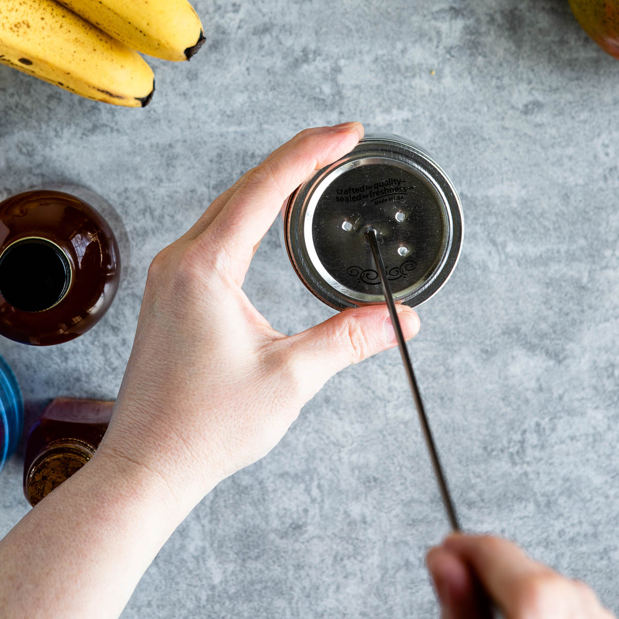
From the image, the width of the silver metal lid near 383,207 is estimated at 2.7 in.
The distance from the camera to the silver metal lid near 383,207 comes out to 14.1 in.
